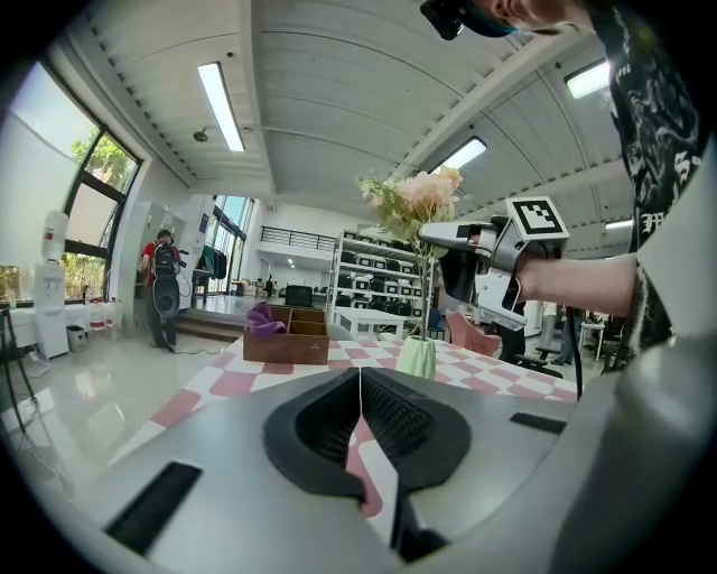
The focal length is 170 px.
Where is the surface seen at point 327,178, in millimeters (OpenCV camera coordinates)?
(-540, -1897, 2664)

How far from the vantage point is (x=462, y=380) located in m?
0.329

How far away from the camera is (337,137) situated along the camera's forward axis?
1.752m

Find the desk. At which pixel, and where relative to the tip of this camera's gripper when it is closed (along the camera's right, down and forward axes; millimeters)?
(241, 382), offset (-210, 114, 125)

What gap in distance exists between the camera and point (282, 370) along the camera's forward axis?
0.315 m

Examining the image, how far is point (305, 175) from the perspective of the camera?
2585 millimetres

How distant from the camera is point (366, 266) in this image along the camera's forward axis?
2975 millimetres

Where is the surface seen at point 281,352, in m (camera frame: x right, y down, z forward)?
(-0.170, 0.148, 0.344)

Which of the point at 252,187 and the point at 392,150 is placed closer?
the point at 392,150

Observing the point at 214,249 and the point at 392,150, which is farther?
the point at 214,249

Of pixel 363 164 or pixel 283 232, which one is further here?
pixel 283 232

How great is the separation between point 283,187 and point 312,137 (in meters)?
1.418

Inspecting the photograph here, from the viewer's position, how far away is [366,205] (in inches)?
132.81

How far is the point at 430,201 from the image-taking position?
0.762 feet

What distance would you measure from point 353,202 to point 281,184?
1.486 metres

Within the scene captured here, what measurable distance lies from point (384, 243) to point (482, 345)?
7.704 feet

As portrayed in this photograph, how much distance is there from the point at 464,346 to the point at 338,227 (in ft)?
15.748

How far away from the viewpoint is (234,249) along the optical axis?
15.077 feet
